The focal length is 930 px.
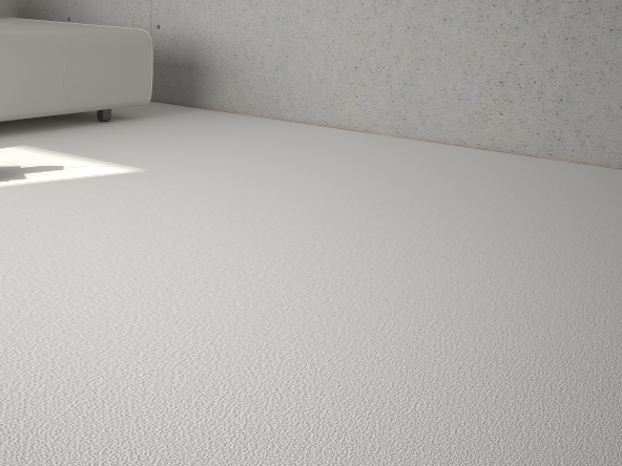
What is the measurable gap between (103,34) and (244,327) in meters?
3.18

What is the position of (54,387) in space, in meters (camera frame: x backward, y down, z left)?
(-1.87, 0.31, 0.51)

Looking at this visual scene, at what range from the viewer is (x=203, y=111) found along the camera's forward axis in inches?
228

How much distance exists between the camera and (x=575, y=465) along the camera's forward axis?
1698mm

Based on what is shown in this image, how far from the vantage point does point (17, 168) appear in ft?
12.6

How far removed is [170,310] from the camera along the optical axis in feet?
7.64

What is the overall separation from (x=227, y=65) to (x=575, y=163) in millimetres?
2258

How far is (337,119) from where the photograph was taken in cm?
541

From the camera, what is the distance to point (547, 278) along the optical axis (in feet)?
9.06

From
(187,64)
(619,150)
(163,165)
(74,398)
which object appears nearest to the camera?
(74,398)

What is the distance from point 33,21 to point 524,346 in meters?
4.32

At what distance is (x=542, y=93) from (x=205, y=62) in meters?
2.21

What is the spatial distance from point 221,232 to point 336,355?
104 cm

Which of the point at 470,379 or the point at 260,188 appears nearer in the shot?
the point at 470,379

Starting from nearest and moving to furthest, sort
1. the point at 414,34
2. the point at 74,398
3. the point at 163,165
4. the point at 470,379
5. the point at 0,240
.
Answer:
the point at 74,398, the point at 470,379, the point at 0,240, the point at 163,165, the point at 414,34

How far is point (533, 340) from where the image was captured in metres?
2.27

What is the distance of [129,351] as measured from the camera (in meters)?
2.07

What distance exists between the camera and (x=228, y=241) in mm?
2951

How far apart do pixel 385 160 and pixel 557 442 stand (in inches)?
111

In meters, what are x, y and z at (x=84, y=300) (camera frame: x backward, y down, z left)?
(-2.36, 0.17, 0.57)

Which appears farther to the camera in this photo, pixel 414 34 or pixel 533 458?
pixel 414 34

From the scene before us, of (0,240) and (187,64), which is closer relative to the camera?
(0,240)

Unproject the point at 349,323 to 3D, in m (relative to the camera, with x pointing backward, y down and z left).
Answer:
(-2.31, 0.22, -0.09)
